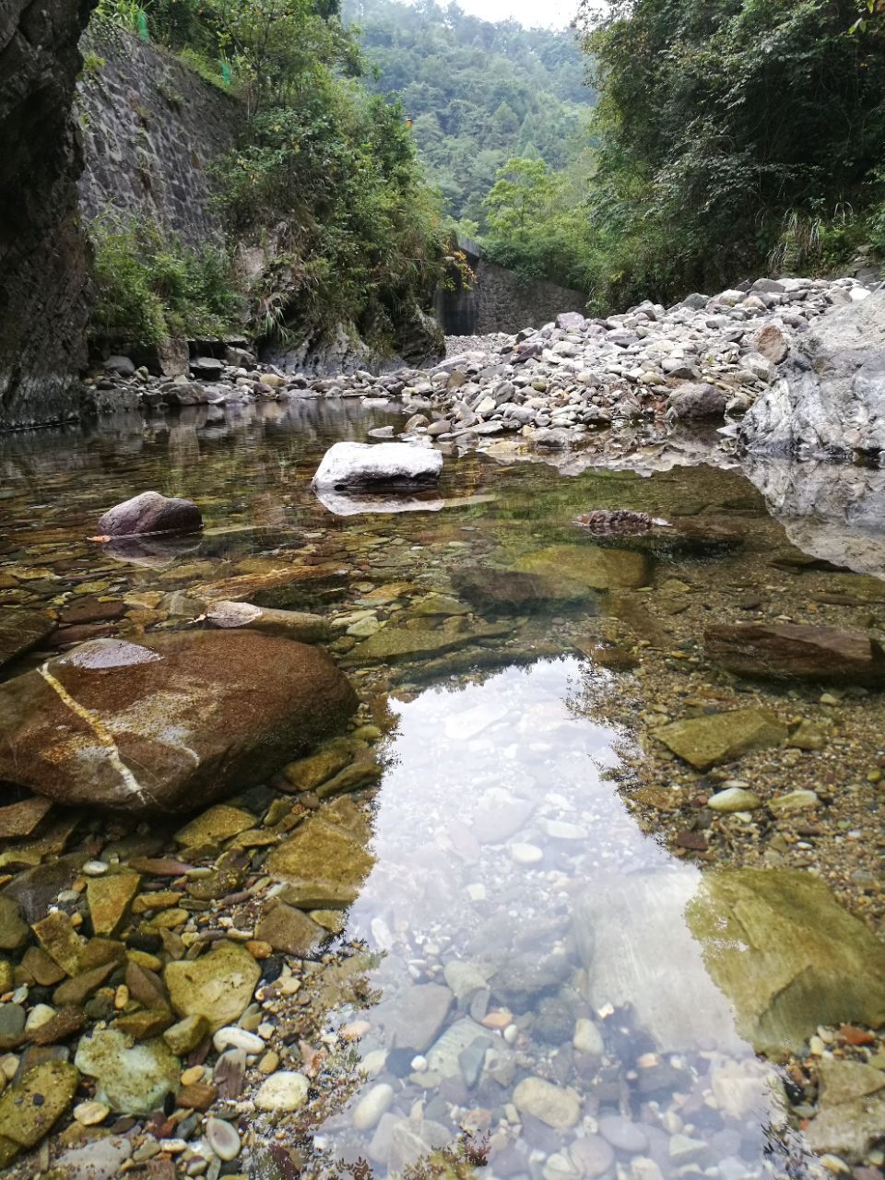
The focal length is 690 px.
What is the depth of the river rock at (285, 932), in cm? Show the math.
Edge pixels: (260, 915), (323, 941)
Physical size ≈ 10.4 cm
Size in pixels = √((323 - 260)² + (941 - 915)²) = 68 px
Depth = focal length · physical size / size in pixels = 690 · 10.4 / 68 = 105.5 cm
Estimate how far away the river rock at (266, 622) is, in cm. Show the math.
Edge pixels: (205, 612), (334, 631)
Physical size ≈ 39.1 cm
Size in pixels = √((334 - 205)² + (631 - 612)²) = 130 px
Depth = focal length · physical size / size in pixels = 690 · 39.1 / 130 = 207.5 cm
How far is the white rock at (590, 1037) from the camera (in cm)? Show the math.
Edge pixels: (587, 1018), (587, 1055)
Physical size ≈ 4.5 cm
Size in pixels = 1055 - 1018 = 37 px
Depth = focal length · physical size / size in pixels = 690 · 4.5 / 37 = 83.9 cm
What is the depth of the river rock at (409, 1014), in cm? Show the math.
Edge pixels: (374, 1018), (447, 1018)
Physical size ≈ 9.5 cm
Size in pixels = 447 - 374 = 73 px
Depth = focal length · physical size / size in pixels = 690 · 9.5 / 73 = 89.8 cm
